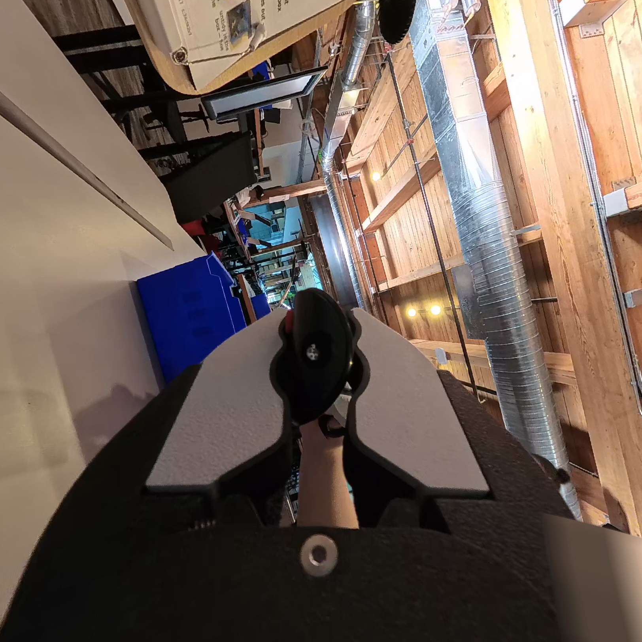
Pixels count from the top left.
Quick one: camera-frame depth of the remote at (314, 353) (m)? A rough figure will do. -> approx. 0.10 m
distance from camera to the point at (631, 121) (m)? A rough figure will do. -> approx. 2.12 m
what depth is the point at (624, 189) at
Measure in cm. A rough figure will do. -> approx. 200 cm
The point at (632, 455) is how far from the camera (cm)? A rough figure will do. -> approx. 216 cm
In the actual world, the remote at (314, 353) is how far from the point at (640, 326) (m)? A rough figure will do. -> approx. 3.04 m
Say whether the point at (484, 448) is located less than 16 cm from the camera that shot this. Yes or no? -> yes
